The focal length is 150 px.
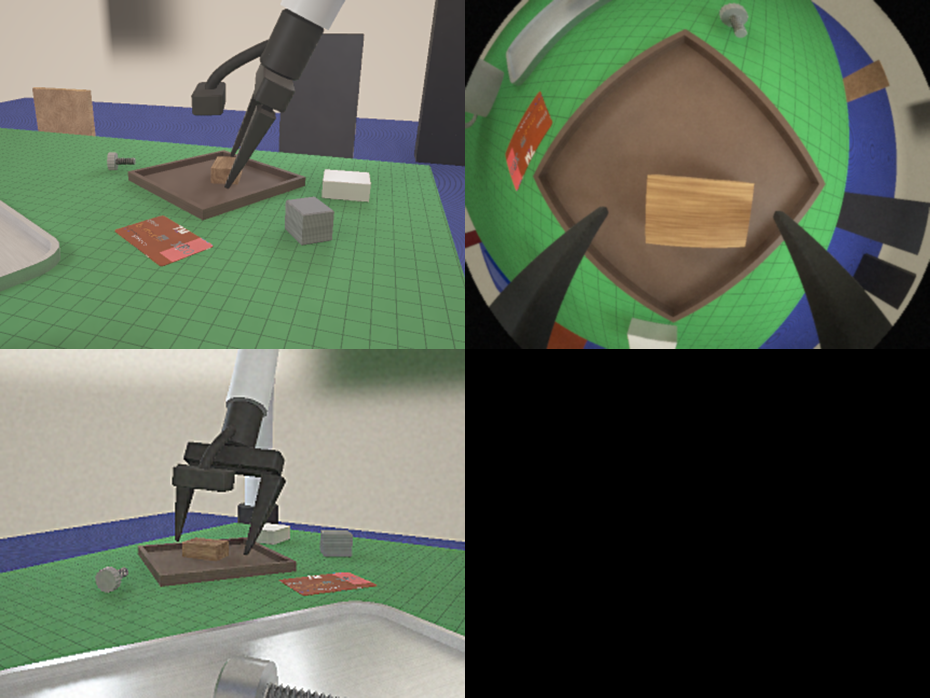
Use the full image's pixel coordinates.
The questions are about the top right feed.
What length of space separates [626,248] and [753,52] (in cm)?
17.4

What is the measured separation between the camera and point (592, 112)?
8.0 centimetres

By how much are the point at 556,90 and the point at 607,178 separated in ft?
0.326

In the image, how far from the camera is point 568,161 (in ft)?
0.258

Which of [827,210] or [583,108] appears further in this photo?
[827,210]

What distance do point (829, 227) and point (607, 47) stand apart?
25.6cm

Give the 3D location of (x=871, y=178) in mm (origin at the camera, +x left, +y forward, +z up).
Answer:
(-2319, 1091, -54)

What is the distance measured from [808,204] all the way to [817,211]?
0.031m

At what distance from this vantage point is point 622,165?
3.26 inches

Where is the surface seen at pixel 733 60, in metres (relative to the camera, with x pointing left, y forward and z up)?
(-0.028, 0.091, 0.085)

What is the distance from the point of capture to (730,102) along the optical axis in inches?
3.46

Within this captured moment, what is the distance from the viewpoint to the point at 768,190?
91mm

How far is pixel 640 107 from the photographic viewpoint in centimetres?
8.3

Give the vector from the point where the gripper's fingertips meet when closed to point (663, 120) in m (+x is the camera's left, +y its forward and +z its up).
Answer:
(0.015, 0.009, 0.053)

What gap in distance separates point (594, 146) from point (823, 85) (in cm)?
20.6

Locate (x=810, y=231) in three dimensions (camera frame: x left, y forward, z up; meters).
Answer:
(-0.096, 0.099, -0.049)

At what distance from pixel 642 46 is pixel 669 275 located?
167 millimetres

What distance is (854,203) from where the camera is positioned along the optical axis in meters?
0.756

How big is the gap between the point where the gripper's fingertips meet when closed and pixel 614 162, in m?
0.053

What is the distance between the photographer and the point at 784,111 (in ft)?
0.311

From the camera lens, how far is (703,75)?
8.6 cm

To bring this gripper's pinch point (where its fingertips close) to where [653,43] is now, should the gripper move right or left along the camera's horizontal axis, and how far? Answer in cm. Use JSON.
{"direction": "left", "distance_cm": 2.9}
